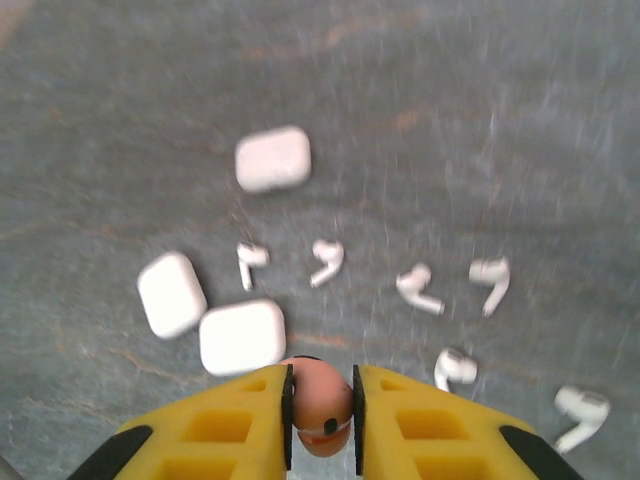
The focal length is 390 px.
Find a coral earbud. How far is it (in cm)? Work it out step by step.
Pixel: (322, 398)
Endpoints: (312, 357), (333, 454)
Span in pixels = √((333 - 312)² + (454 - 357)²) = 99 px
True span ≈ 2.2 cm
Depth = focal length · true span / span in pixels = 390 · 2.2 / 99 = 8.7 cm
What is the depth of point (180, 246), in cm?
31.4
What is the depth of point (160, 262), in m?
0.291
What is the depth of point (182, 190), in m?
0.332
